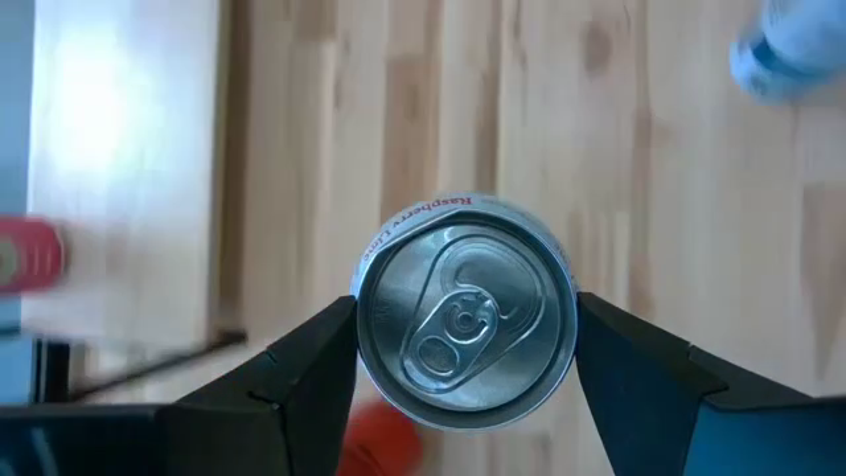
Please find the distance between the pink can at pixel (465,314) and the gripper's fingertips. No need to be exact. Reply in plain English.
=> About 9 mm straight-line.
